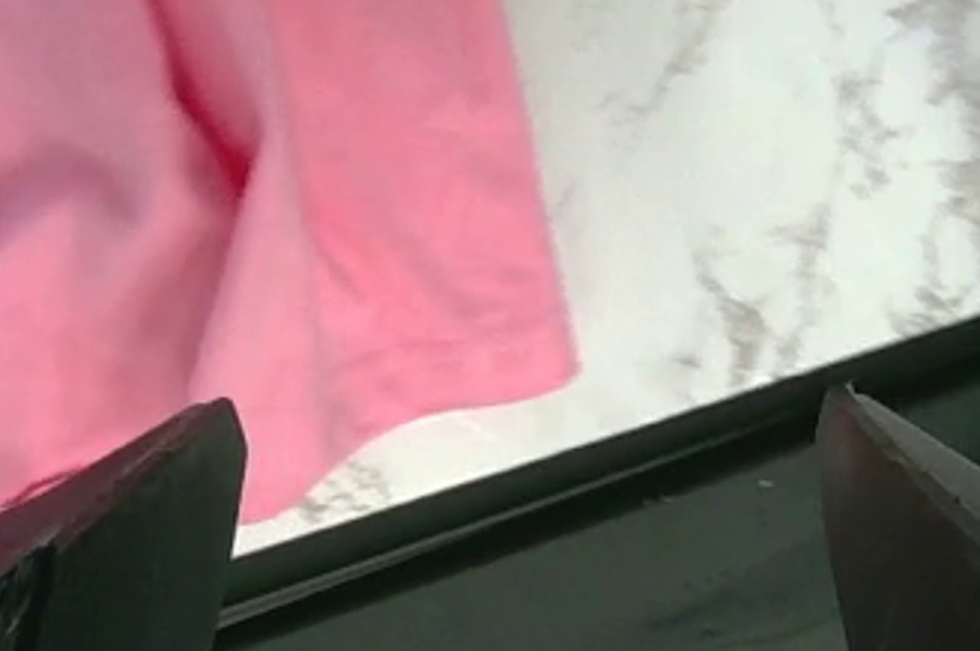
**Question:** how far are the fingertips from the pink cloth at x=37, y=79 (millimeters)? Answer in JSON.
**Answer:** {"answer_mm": 173}

